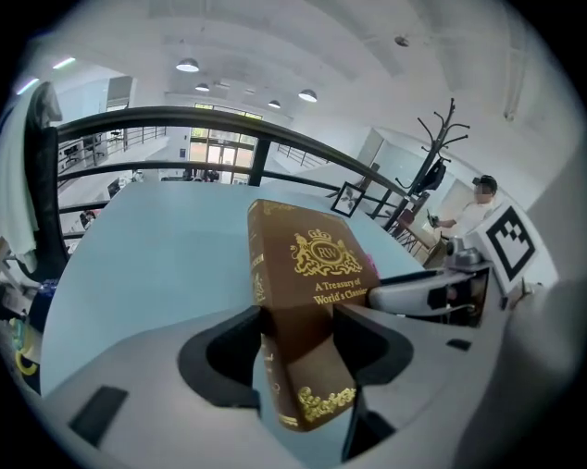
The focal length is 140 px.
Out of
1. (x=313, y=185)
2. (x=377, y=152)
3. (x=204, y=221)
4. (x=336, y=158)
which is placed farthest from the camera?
(x=377, y=152)

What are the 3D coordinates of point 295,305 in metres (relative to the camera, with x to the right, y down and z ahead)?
(0.002, 0.055, 0.099)

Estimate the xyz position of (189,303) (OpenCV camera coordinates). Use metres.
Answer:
(-0.165, 0.110, 0.177)

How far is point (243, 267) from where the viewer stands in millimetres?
268

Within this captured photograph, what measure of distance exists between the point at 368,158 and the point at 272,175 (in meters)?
4.384

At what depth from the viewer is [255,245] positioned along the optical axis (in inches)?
4.79

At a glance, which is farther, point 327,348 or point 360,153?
point 360,153

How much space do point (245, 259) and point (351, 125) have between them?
4.901 m

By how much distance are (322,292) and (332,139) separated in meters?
5.162

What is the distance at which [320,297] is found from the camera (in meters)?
0.108

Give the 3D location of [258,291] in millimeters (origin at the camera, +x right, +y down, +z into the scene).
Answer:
(-28, 46, 104)

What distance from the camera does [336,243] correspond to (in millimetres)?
148

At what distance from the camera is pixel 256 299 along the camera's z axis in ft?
0.335

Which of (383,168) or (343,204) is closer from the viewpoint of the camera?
(343,204)

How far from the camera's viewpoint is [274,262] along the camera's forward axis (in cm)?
11.4

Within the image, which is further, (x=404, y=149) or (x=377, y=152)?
(x=377, y=152)

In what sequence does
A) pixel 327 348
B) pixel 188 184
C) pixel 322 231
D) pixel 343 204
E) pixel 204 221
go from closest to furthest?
pixel 327 348
pixel 322 231
pixel 204 221
pixel 188 184
pixel 343 204

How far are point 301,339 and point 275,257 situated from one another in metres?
0.068

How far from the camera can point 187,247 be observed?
251 mm

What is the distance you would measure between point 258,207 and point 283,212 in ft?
0.087

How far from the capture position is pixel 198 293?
195 mm

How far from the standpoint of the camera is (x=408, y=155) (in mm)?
3143
